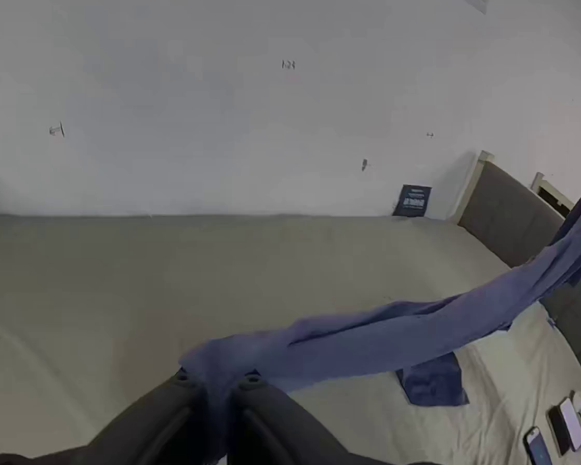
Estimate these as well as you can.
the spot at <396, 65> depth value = 32.8 inches
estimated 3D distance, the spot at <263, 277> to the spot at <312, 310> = 5.6 inches
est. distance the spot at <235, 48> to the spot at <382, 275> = 28.3 inches
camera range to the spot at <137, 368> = 16.3 inches
